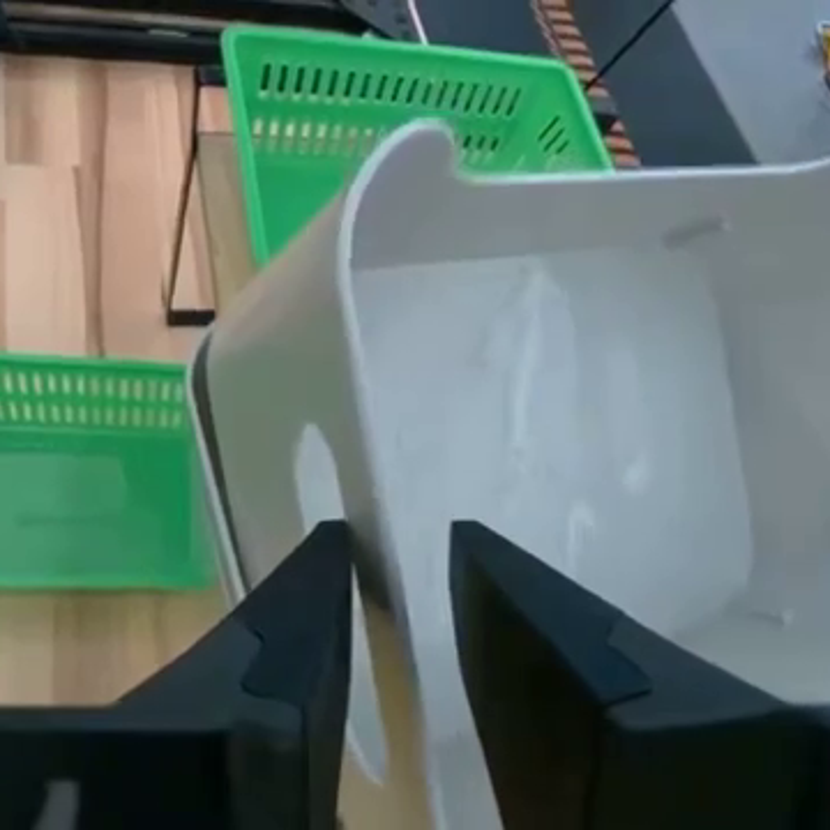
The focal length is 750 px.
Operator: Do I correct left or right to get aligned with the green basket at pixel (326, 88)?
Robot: Left
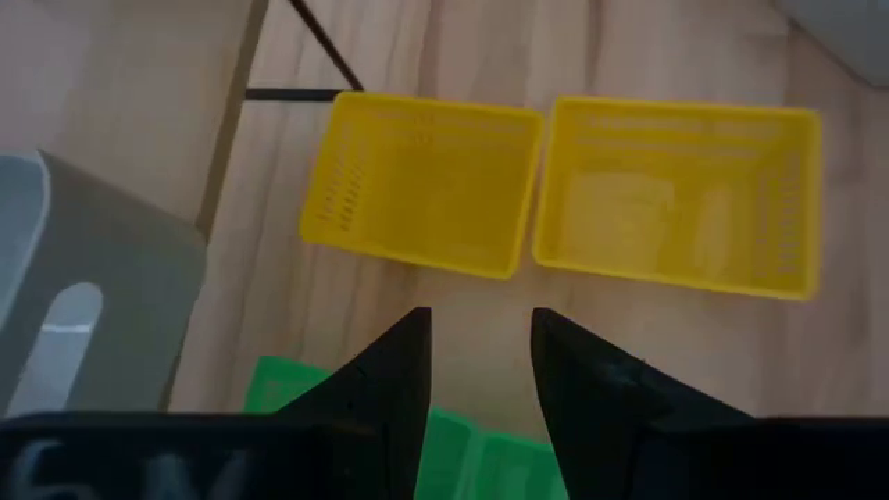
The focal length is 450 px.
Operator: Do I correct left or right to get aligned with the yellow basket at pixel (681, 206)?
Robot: Right
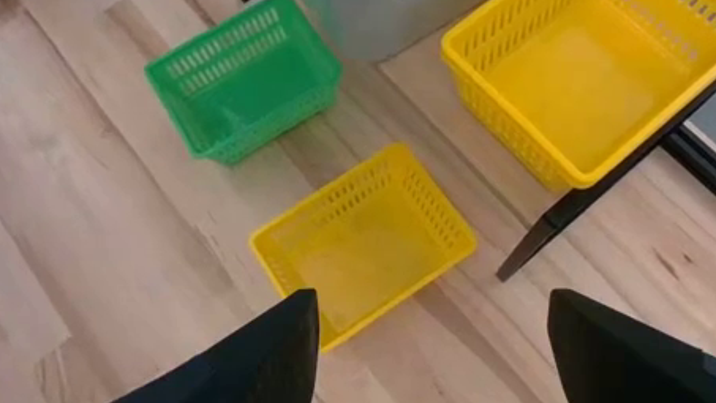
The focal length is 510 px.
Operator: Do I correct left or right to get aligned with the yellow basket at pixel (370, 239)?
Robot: Left
